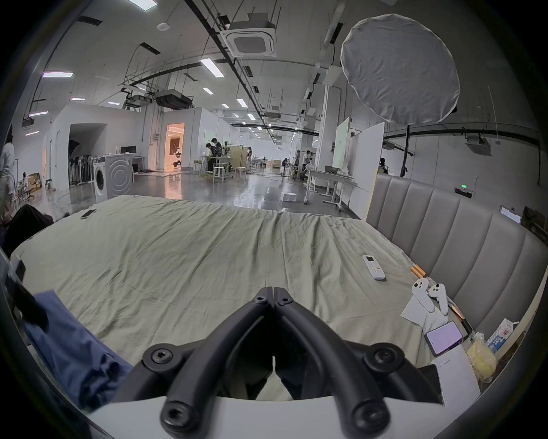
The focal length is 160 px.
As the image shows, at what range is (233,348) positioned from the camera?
46 mm

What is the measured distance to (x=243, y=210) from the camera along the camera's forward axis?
93.9 cm

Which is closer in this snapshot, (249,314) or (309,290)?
(249,314)

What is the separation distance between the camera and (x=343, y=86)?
4.47 m

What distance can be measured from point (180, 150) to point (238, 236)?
7.77m

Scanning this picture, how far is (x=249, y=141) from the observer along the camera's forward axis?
6.94m

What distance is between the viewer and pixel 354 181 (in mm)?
3147

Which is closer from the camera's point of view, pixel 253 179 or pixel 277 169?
pixel 253 179

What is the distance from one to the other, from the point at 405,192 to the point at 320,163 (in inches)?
209.16

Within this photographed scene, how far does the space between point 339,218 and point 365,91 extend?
0.96 m

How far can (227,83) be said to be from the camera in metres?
5.23

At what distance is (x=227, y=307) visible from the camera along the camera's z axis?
31.3 centimetres

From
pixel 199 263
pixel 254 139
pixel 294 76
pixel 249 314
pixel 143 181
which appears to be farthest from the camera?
pixel 254 139

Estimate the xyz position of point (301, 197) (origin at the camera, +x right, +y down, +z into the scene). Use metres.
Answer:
(0.678, -0.551, 3.937)

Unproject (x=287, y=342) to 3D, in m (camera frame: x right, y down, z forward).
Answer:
(0.006, 0.057, 0.061)

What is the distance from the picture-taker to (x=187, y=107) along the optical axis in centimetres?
546.8

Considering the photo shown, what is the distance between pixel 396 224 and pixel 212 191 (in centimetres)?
356.5

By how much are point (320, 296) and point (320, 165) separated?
18.994ft

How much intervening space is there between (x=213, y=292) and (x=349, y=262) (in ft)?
1.50

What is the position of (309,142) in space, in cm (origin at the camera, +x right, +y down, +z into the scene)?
(161.9, -353.2, 675.4)

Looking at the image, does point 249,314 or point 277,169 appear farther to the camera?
point 277,169

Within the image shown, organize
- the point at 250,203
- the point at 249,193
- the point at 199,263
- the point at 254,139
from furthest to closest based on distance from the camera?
the point at 254,139, the point at 249,193, the point at 250,203, the point at 199,263

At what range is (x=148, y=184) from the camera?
373.0cm
